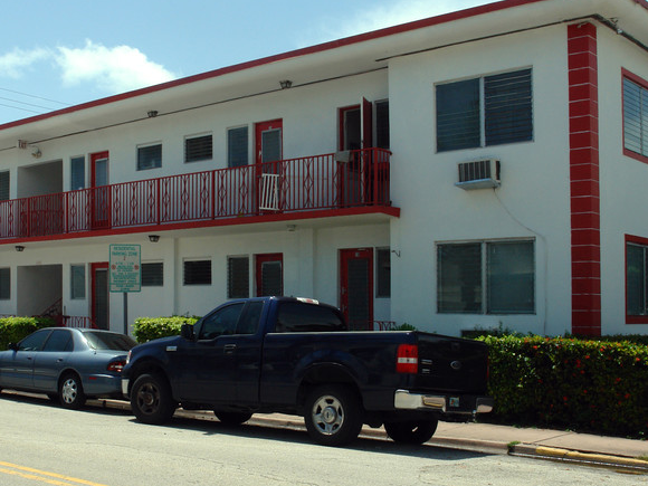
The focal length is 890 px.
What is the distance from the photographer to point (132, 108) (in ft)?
70.8

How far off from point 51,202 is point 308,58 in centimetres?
999

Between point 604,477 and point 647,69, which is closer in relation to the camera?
point 604,477

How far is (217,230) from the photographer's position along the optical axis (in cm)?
1987

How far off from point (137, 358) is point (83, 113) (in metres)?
10.8

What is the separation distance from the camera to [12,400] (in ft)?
54.7

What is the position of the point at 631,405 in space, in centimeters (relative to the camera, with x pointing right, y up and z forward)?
(412, -218, 1218)

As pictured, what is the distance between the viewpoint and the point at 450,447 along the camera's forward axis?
1164cm

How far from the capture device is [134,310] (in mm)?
22066

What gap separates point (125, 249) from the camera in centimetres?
1727

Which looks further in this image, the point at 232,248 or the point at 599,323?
the point at 232,248

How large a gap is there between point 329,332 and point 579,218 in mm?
5483

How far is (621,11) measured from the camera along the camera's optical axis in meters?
15.1

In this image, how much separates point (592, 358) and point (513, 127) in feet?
15.6

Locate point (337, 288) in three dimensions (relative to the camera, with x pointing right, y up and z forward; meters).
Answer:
(0.27, -0.94, 18.26)

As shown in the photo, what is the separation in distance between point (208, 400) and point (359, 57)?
7944mm

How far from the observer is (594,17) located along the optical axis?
1511cm

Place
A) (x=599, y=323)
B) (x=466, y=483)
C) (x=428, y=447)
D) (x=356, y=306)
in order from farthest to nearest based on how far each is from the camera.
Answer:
(x=356, y=306), (x=599, y=323), (x=428, y=447), (x=466, y=483)

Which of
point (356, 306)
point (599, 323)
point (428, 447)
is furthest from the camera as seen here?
point (356, 306)

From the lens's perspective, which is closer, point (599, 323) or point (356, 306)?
point (599, 323)

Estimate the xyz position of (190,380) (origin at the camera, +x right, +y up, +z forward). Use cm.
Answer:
(-192, -197, 1258)

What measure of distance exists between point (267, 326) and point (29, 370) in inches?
251

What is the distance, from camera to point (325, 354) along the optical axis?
1114 centimetres
